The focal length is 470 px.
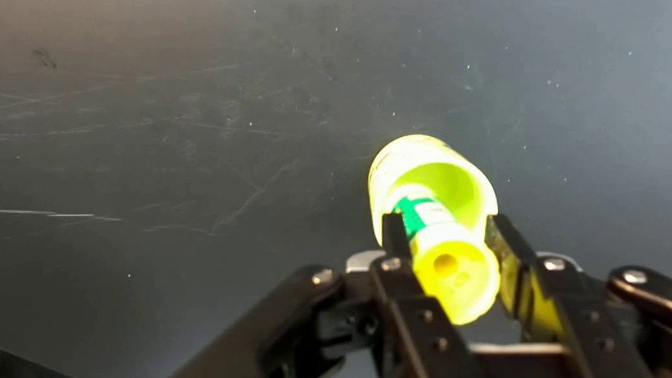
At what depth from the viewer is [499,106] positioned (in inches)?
15.49

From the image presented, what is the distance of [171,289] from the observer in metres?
0.447

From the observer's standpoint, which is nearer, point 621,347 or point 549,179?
point 621,347

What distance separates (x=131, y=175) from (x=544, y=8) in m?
0.371

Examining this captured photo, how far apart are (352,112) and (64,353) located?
362mm

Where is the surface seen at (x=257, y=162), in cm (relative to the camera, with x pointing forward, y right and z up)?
(41.1, -6.7, 2.3)

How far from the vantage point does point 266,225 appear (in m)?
0.428

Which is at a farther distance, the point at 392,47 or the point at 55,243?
the point at 55,243

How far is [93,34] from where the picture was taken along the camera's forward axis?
15.08 inches

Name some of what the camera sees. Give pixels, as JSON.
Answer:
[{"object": "mug", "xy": [382, 180]}]

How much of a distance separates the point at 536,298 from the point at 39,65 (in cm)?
41.6

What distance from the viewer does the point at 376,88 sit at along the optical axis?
1.283 feet

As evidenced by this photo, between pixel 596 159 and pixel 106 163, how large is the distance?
42.7 centimetres

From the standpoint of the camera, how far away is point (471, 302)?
0.156 metres

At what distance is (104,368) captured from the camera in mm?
473

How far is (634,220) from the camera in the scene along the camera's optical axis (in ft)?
1.381

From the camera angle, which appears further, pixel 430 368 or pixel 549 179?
pixel 549 179

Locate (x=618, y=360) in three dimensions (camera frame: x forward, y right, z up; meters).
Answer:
(0.081, 0.051, -0.031)
